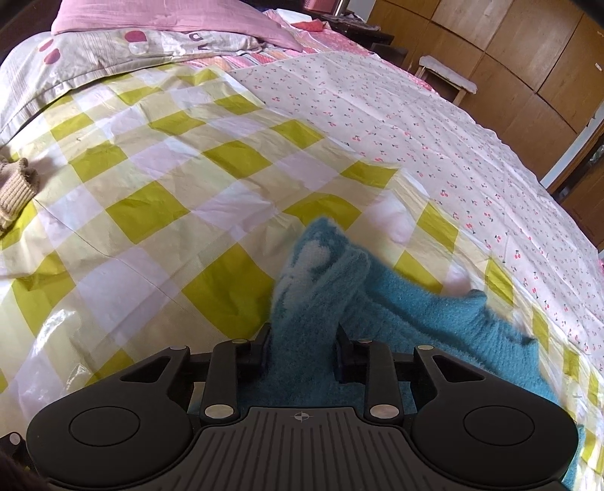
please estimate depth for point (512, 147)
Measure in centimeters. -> 138 cm.
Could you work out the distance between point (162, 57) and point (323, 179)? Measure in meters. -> 0.40 m.
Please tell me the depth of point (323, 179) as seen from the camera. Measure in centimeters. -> 29 cm.
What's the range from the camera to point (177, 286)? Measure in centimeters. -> 17 cm.
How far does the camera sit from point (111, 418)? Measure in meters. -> 0.04 m.
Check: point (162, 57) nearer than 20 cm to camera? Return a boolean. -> False
